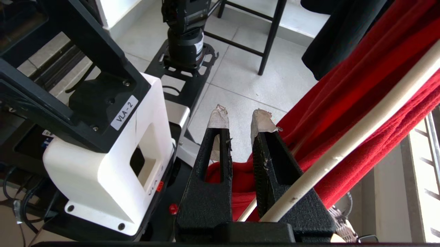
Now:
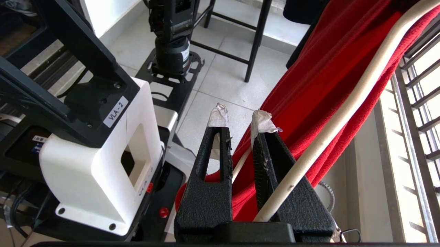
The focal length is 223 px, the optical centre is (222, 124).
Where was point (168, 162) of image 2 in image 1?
[179, 157]
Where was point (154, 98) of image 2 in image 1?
[165, 94]
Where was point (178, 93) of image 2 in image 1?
[190, 87]
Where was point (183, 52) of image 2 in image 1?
[196, 44]
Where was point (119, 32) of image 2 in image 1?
[131, 22]
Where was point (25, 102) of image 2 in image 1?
[23, 103]
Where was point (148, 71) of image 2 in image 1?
[160, 64]
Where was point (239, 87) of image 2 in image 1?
[252, 81]
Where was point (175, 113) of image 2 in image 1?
[187, 109]
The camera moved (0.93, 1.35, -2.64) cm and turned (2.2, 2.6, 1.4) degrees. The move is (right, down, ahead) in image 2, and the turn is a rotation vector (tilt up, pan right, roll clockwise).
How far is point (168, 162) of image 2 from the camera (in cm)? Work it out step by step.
Same point in image 1: (179, 157)
Lens distortion: small
With the camera's turn undone = (179, 157) rotated by (-2.2, -2.6, -1.4) degrees = (169, 167)
Shift in y = 167 − 162 = 5 px, too small to triangulate
Depth by eye ≈ 73.1 cm
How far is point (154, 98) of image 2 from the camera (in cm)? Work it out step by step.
Same point in image 1: (165, 94)
Lens distortion: small
With the camera's turn undone = (165, 94) rotated by (-2.2, -2.6, -1.4) degrees = (154, 104)
Shift in y = 104 − 98 = 6 px, too small to triangulate
Depth by eye ≈ 56.7 cm
